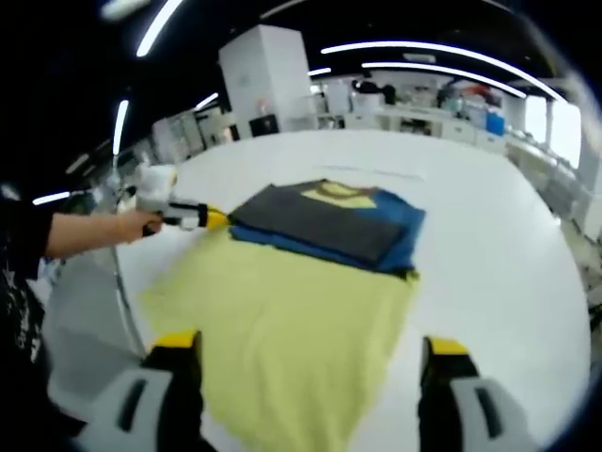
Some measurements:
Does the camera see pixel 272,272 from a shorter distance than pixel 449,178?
Yes.
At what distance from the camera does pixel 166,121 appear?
370.2 cm.
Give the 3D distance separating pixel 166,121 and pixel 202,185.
577.4 cm.
